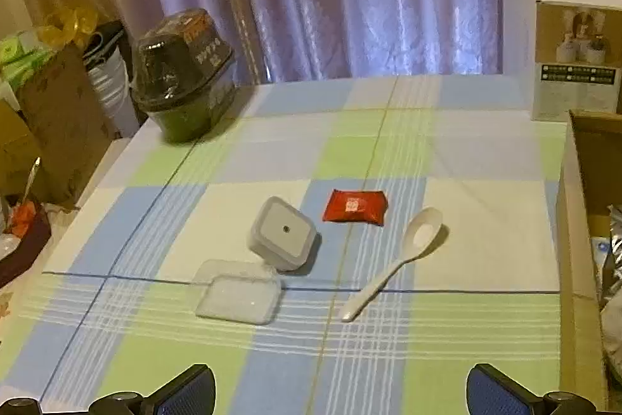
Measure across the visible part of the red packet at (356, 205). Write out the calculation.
True size ≈ 6.9 cm
Edges: (327, 204), (386, 208)
Apparent size = √((386 − 327)² + (208 − 204)²) = 59 px
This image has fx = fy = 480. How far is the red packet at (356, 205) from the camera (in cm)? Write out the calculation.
Distance = focal length × true size ÷ apparent size = 480 × 6.9 ÷ 59 = 56.1 cm
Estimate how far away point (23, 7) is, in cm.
150.9
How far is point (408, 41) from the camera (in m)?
1.523
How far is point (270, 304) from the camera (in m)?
0.476
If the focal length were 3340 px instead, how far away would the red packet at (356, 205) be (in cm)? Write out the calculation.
Distance = focal length × true size ÷ apparent size = 3340 × 6.9 ÷ 59 = 390.6 cm
